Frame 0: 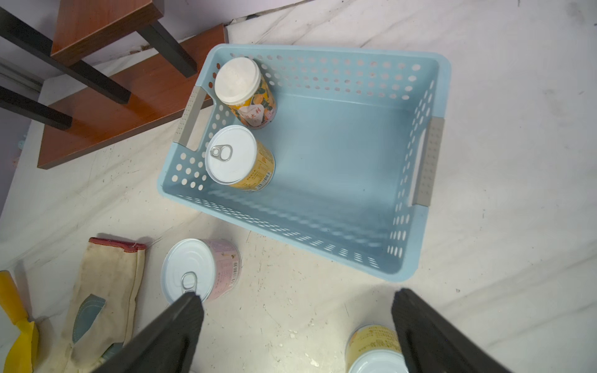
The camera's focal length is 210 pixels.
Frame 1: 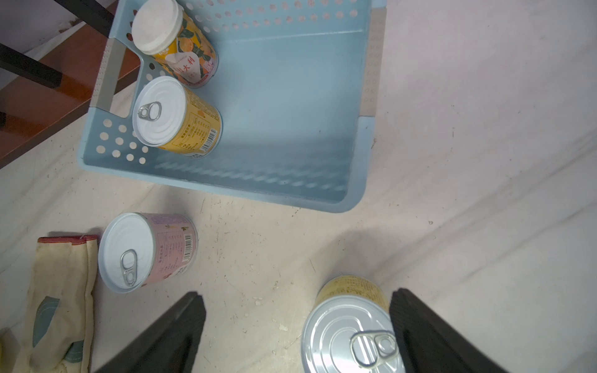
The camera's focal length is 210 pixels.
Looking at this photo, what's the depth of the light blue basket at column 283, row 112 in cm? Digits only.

25.9

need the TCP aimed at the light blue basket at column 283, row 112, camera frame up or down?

up

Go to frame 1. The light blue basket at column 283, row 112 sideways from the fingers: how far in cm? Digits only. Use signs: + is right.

-1.6

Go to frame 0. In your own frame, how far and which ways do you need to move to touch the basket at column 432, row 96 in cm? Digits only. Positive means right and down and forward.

13.5, -6.6, 16.0

